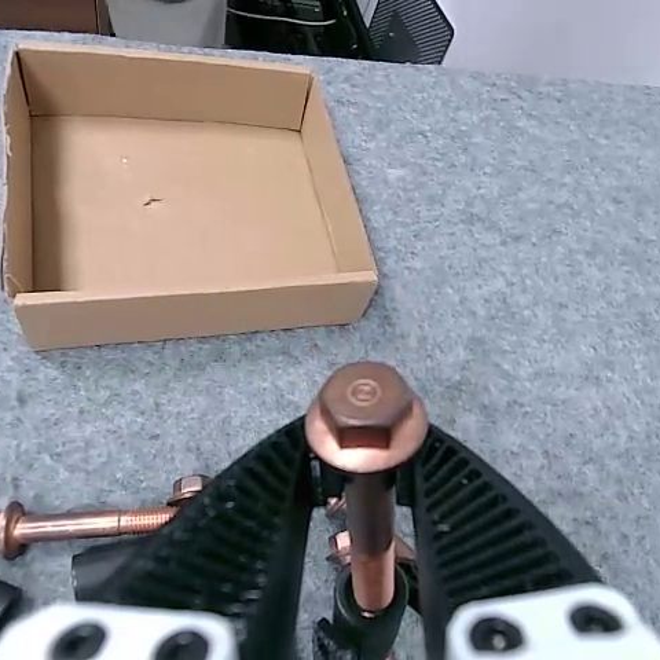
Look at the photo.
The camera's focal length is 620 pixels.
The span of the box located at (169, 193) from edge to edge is 16.4 centimeters.
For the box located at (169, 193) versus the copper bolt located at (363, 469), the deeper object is the box.
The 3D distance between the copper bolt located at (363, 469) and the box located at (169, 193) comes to 29.3 centimeters.
